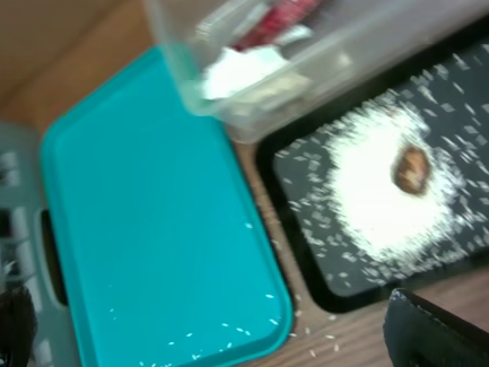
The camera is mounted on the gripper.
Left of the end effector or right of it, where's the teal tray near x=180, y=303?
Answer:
Left
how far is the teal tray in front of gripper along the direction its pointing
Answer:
26.4 centimetres
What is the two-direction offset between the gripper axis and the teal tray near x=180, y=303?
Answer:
Left 3.5 centimetres; down 25.3 centimetres
